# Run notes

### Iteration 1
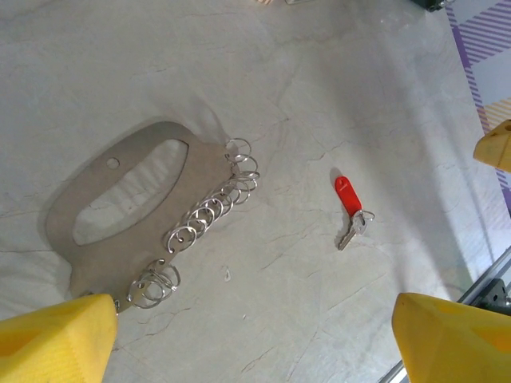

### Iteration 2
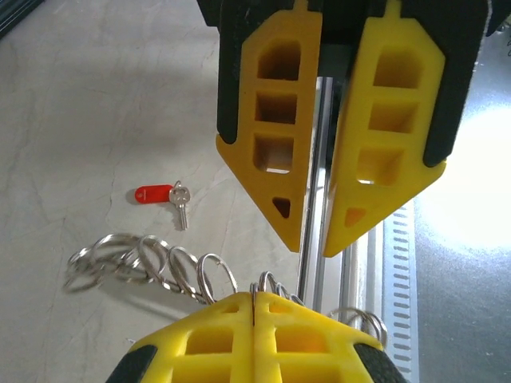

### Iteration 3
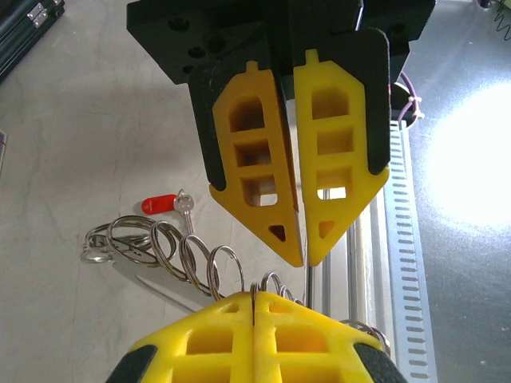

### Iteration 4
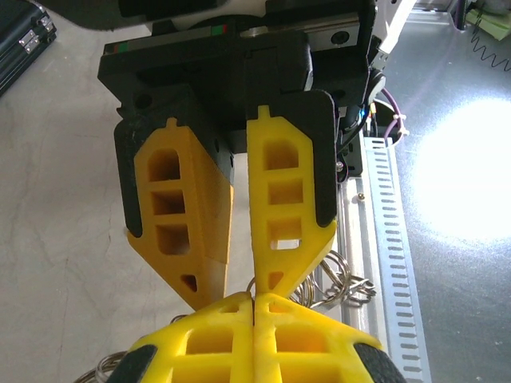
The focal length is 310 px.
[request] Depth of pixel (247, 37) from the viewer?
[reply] 4 inches
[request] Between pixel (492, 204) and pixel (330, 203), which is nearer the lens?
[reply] Pixel (330, 203)
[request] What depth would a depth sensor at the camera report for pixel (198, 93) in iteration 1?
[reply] 10 inches
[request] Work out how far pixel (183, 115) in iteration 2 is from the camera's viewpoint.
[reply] 17 inches
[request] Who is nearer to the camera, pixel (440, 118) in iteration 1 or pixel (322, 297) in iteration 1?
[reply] Pixel (322, 297) in iteration 1
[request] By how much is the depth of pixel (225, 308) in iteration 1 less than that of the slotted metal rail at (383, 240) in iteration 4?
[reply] 6 inches
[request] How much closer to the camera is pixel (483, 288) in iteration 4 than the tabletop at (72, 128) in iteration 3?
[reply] 3 inches
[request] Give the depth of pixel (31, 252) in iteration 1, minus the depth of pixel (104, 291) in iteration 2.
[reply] -6 inches
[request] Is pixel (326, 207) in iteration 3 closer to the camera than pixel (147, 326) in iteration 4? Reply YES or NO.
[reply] YES
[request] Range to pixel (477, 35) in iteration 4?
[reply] 22 inches
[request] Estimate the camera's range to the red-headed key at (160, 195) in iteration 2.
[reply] 15 inches
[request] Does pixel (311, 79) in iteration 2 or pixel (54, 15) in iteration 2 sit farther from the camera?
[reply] Pixel (54, 15) in iteration 2
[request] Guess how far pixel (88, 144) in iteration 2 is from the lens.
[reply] 16 inches
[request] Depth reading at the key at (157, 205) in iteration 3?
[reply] 16 inches
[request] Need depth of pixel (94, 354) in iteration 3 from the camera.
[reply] 13 inches
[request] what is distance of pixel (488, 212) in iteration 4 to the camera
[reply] 16 inches
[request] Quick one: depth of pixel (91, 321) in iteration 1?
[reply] 3 inches
